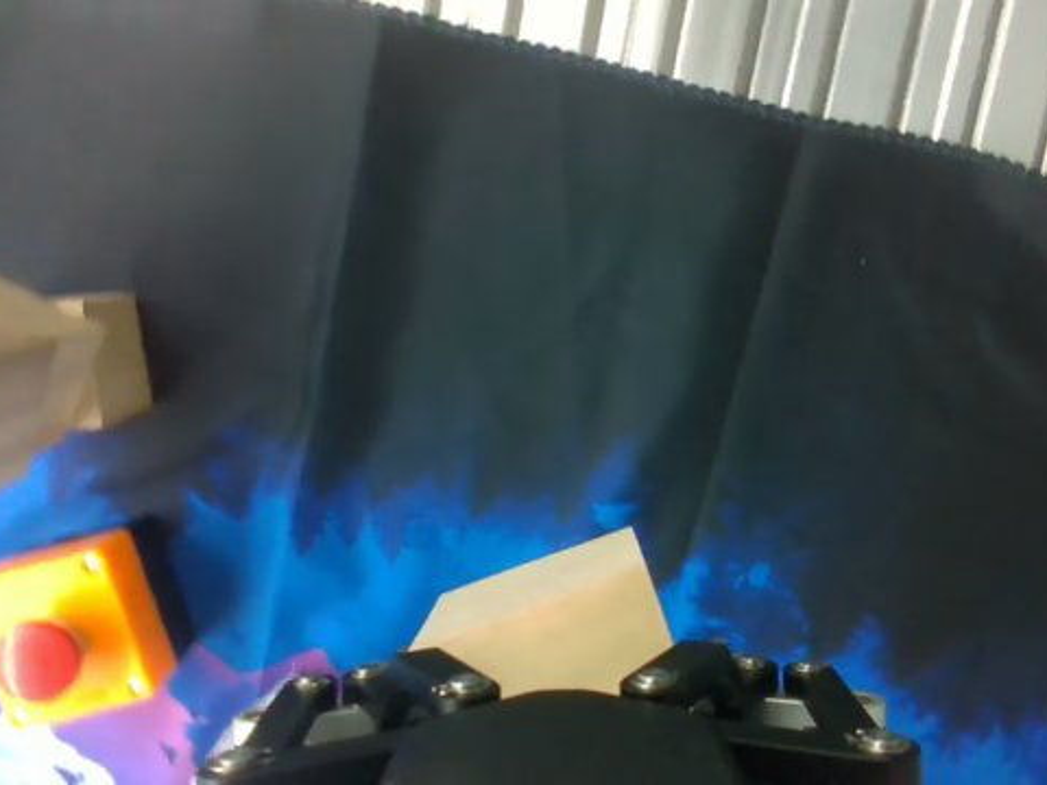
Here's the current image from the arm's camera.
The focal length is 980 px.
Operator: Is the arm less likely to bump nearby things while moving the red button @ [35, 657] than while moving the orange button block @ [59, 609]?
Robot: Yes
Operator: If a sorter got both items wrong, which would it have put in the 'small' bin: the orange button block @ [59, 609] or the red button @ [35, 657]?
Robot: The orange button block
